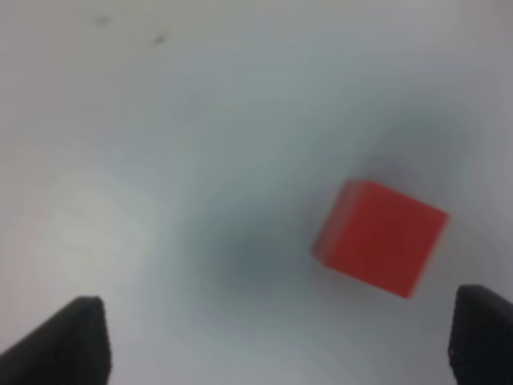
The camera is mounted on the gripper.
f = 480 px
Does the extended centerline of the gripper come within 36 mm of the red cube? no
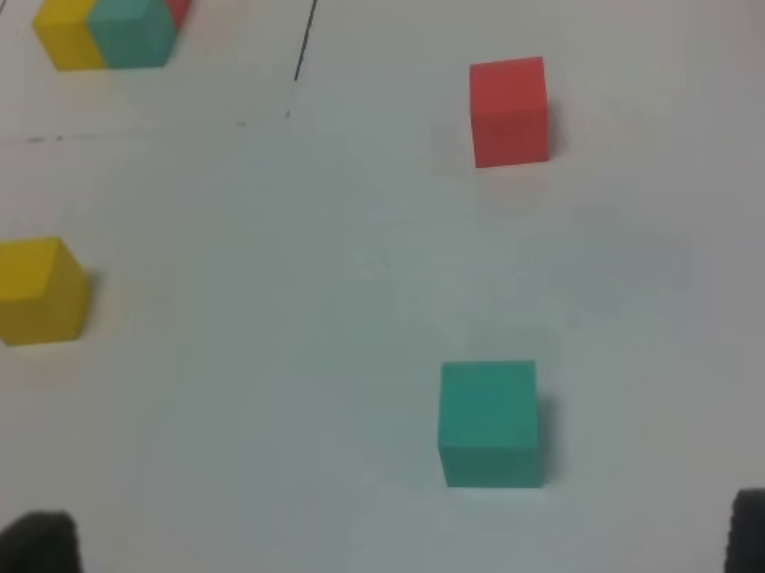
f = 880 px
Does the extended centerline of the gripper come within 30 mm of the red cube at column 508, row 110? no
